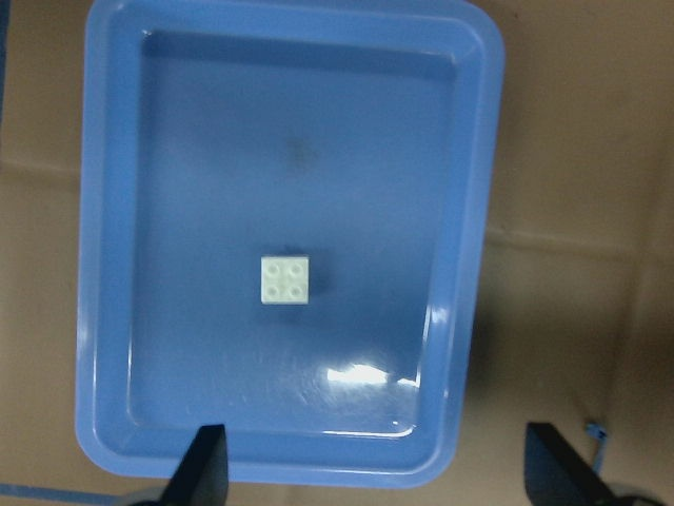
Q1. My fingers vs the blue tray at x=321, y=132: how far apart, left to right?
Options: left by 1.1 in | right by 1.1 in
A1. left by 1.1 in

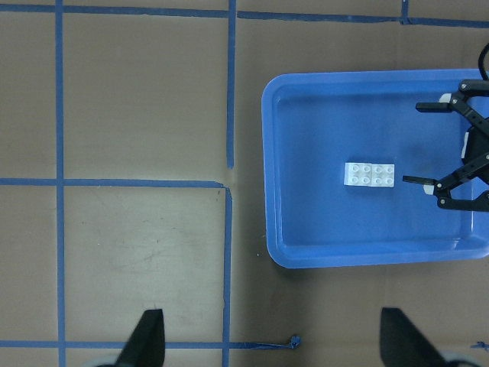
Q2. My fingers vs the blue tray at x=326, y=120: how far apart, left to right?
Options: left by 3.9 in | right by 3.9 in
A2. right by 3.9 in

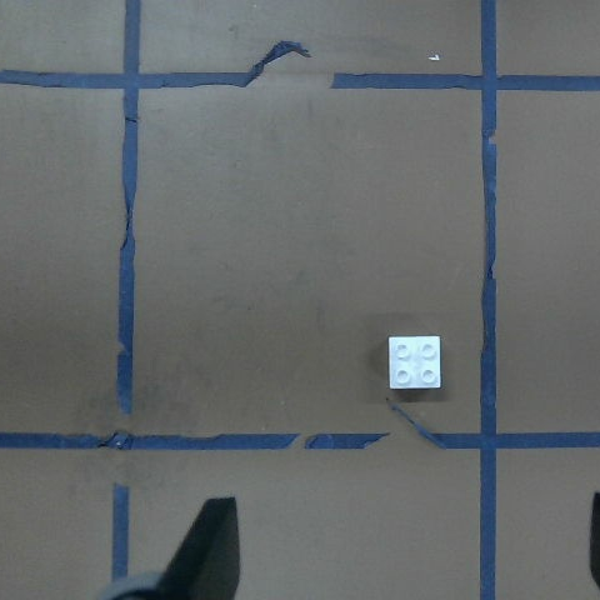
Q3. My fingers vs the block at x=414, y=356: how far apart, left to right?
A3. Right by 0.6 in.

